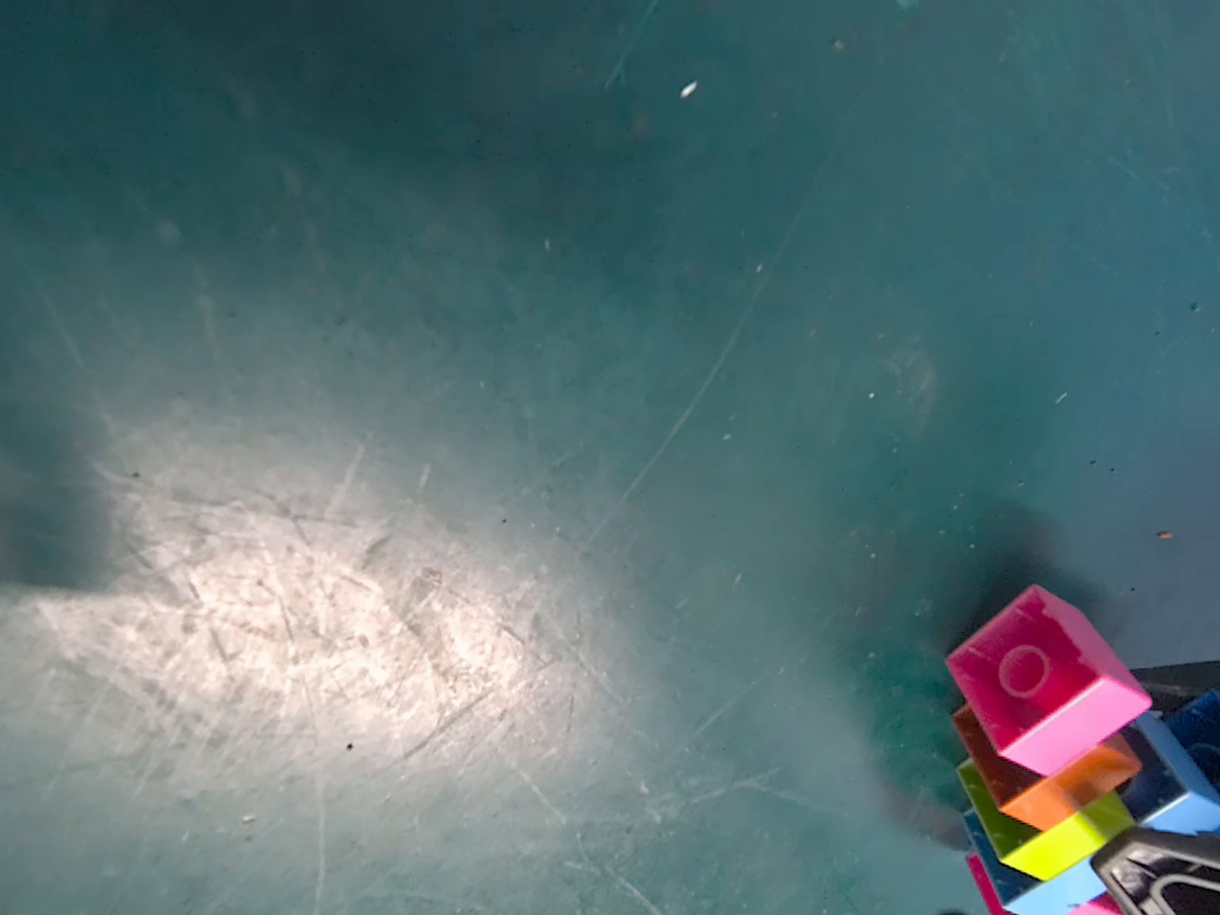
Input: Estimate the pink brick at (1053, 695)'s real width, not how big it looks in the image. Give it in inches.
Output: about 1.4 in
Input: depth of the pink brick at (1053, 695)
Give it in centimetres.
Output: about 19.6 cm
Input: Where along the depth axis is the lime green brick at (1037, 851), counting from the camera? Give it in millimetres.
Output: about 216 mm
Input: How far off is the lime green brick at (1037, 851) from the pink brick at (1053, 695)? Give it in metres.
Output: about 0.051 m
